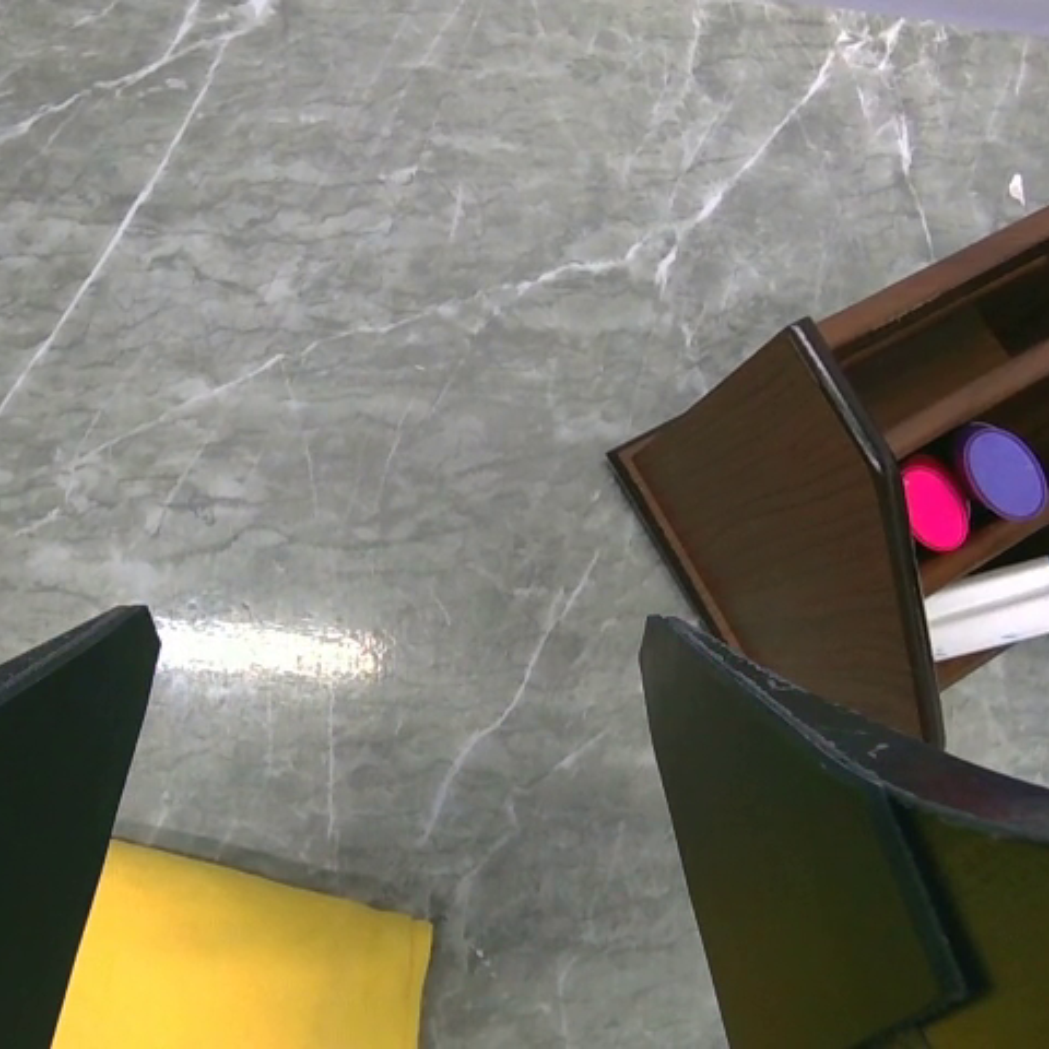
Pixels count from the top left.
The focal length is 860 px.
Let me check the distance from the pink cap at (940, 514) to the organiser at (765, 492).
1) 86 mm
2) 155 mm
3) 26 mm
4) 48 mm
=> 4)
